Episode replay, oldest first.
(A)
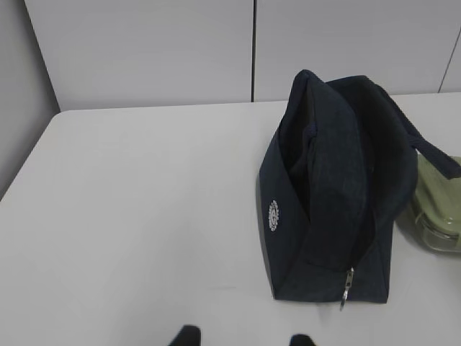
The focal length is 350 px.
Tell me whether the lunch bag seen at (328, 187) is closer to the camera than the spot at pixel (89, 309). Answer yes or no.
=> yes
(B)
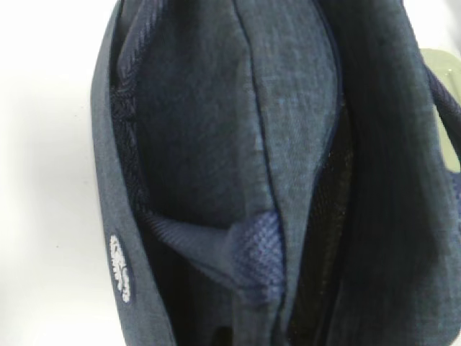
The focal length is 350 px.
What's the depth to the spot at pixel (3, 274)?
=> I'd say 0.240m.
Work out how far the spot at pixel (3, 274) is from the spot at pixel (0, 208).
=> approx 0.044m
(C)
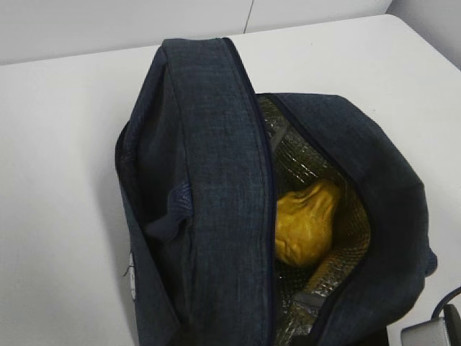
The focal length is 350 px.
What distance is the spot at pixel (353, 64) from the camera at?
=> Its depth is about 0.571m.
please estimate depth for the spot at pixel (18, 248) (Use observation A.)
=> The camera is 0.425m from the spot at pixel (18, 248).
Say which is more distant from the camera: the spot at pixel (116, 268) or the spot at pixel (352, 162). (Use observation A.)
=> I'd go with the spot at pixel (116, 268).
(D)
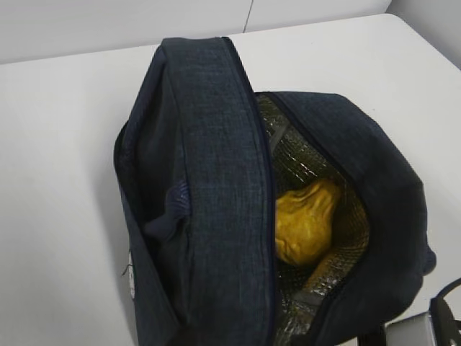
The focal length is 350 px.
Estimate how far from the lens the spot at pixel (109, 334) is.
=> 0.298m.
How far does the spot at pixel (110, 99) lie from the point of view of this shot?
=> Estimated at 0.438m.
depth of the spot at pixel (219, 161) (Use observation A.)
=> I'd estimate 0.537m.
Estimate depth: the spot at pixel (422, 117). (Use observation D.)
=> I'd say 0.530m.
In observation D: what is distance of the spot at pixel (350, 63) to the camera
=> It's roughly 0.567m from the lens.
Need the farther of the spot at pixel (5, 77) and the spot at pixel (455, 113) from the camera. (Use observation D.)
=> That's the spot at pixel (455, 113).
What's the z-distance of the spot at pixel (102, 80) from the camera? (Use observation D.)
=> Maybe 0.452m.
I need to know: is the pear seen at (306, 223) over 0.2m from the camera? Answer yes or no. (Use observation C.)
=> yes
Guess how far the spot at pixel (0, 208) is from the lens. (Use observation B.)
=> Close to 0.246m.
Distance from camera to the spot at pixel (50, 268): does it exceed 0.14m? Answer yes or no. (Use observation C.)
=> yes
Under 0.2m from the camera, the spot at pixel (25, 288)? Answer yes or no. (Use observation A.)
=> no
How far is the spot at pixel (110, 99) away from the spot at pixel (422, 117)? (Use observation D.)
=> About 0.443m.
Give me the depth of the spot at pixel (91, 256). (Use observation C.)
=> 0.329m, roughly.
